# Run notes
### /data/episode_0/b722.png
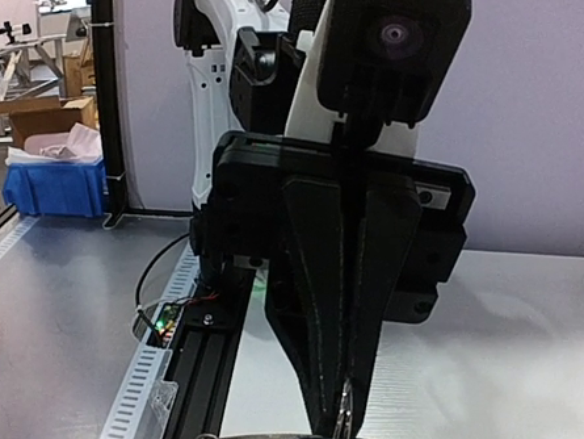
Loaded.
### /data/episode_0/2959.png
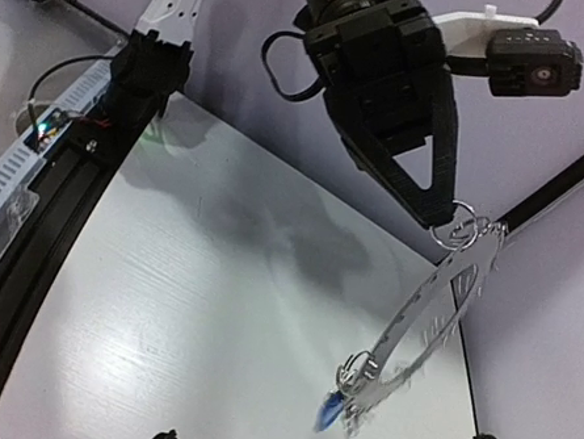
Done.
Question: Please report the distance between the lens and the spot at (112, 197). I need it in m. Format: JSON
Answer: {"estimate_m": 0.522}

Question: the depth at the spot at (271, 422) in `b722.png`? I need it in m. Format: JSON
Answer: {"estimate_m": 0.453}

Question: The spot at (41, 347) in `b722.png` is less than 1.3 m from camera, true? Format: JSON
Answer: {"estimate": true}

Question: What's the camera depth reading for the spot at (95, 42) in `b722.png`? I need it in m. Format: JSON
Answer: {"estimate_m": 0.701}

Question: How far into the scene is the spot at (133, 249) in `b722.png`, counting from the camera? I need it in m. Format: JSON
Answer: {"estimate_m": 0.748}

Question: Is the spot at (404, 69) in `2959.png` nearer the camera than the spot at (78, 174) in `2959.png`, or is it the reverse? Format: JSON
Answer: {"estimate": "spot at (404, 69) in `2959.png`"}

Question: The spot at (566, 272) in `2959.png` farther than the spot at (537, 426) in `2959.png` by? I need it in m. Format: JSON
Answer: {"estimate_m": 0.119}

